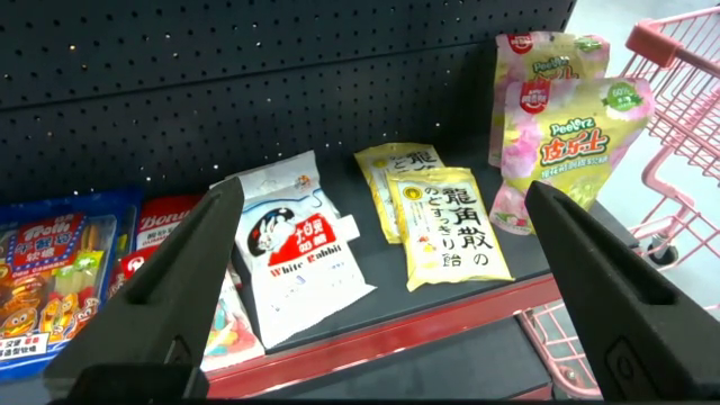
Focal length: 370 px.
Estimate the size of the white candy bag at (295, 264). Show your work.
Actual size: about 20.9 cm
Edges: (253, 169), (320, 319)
Size in the image = sqrt((320 - 253)^2 + (319 - 169)^2) = 164 px
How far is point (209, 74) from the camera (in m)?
0.451
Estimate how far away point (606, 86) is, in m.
0.414
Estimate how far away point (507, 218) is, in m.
0.494
